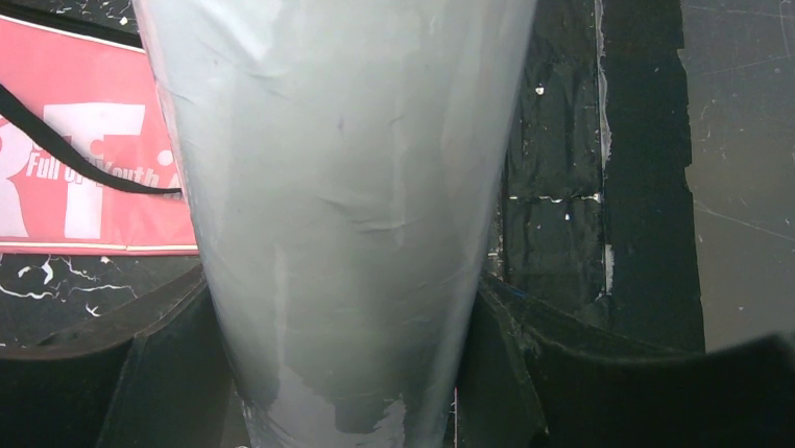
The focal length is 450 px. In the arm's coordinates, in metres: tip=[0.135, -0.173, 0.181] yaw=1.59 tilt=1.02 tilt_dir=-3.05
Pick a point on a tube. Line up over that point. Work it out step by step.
Tube: at (337, 51)
Going straight down, the gripper lands at: (342, 255)
Error right in the picture ≈ 0.012 m
Error up in the picture ≈ 0.024 m
Picture right, in the arm's axes = (cos(yaw), sin(yaw)) = (cos(1.59), sin(1.59)) = (-0.019, 1.000)
Picture up, in the arm's axes = (-sin(yaw), cos(yaw)) = (-1.000, -0.019)
Move = error right * picture right + error up * picture up = 0.012 * (-0.019, 1.000) + 0.024 * (-1.000, -0.019) = (-0.024, 0.012) m
Goal = tip + move = (0.135, -0.173) + (-0.024, 0.012) = (0.111, -0.161) m
Length of the move = sqrt((-0.024)^2 + 0.012^2) = 0.027 m
Lined up before the move (within 0.02 m)? 0.027 >= 0.02, so no
